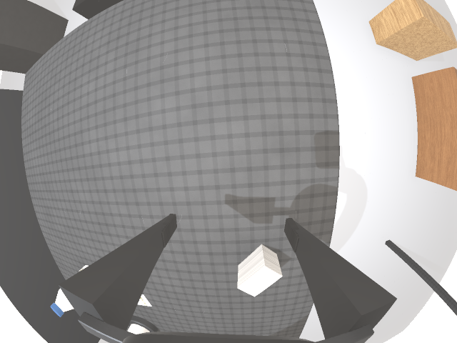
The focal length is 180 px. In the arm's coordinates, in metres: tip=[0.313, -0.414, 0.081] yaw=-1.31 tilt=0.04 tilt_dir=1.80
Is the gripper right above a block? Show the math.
Block: at (258, 271)
Where the gripper would land: (234, 192)
Offset right in the picture ≈ 0.035 m
Offset up in the picture ≈ -0.087 m
Picture right, in the arm's axes = (cos(yaw), sin(yaw)) = (cos(-1.31), sin(-1.31)) = (0.258, -0.966)
Picture up, in the arm's axes = (-sin(yaw), cos(yaw)) = (0.966, 0.258)
Move = offset right × picture right + offset up × picture up = 0.035 × (0.258, -0.966) + (-0.087) × (0.966, 0.258) = (-0.075, -0.056) m
New position = tip + move = (0.313, -0.414) + (-0.075, -0.056) = (0.238, -0.470) m
Distance to move = √((-0.075)² + (-0.056)²) = 0.094 m
Lined up (within 0.02 m)? 0.094 ≥ 0.02, so no
